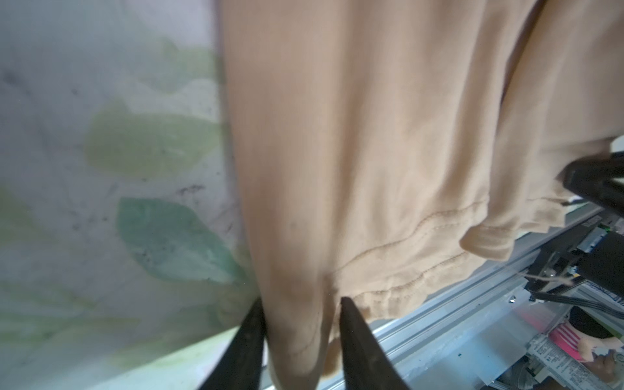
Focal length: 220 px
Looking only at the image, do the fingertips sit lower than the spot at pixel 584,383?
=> no
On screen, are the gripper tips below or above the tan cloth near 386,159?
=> below
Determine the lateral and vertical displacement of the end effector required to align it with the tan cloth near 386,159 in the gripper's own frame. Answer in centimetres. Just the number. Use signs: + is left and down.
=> (-3.1, -6.1)
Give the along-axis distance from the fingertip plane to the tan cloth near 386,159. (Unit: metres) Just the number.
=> 0.013
